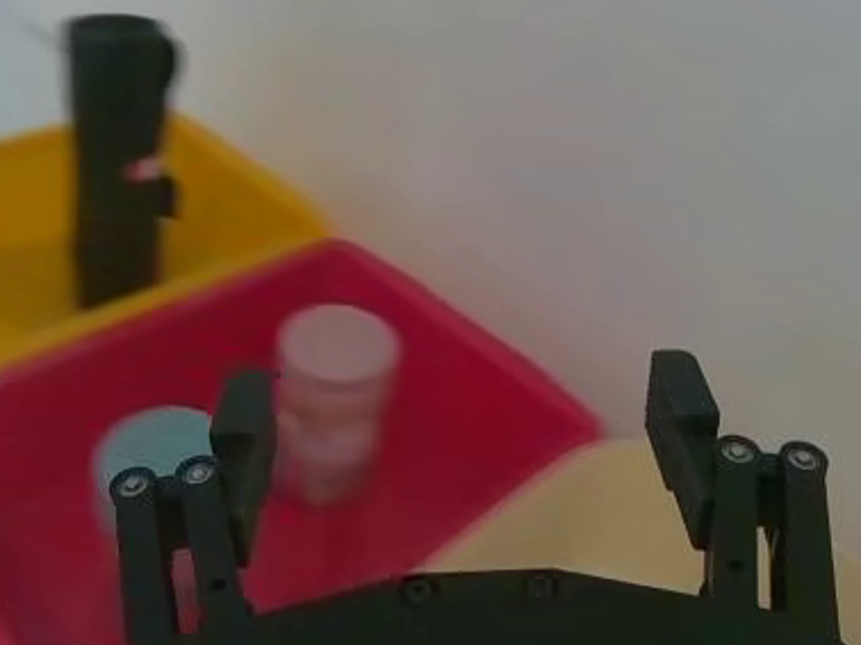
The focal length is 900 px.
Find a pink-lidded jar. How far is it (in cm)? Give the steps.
Position in the image: (338, 349)
Opposite edges: (336, 500), (340, 307)
Apparent size = sqrt((340 - 336)^2 + (500 - 307)^2) = 193 px
Real size: about 8.7 cm
Distance = focal length * real size / apparent size = 900 * 8.7 / 193 = 40.6 cm
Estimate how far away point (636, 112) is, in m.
0.414
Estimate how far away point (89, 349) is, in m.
0.375
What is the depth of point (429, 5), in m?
0.482
